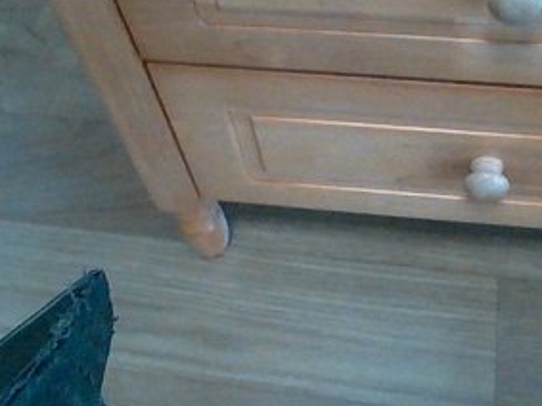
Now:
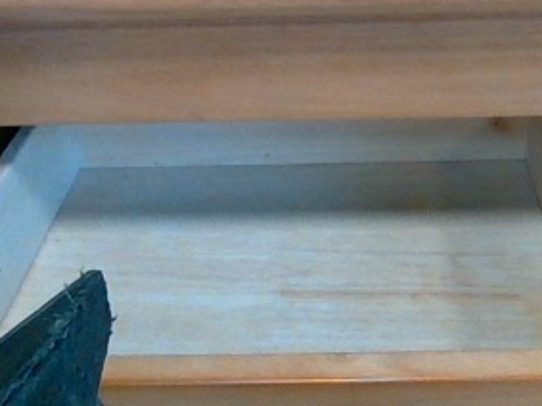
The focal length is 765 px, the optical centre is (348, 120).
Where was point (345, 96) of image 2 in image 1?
out of view
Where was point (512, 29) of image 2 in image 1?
out of view
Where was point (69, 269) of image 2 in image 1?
hidden
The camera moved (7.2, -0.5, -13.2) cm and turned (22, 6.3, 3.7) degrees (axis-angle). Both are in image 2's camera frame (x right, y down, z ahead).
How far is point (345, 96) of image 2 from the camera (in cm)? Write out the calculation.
In image 1: out of view, so can't triangulate
Depth ≈ 41.7 cm
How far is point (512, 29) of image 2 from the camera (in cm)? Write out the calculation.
In image 1: out of view, so can't triangulate
Depth ≈ 39.4 cm
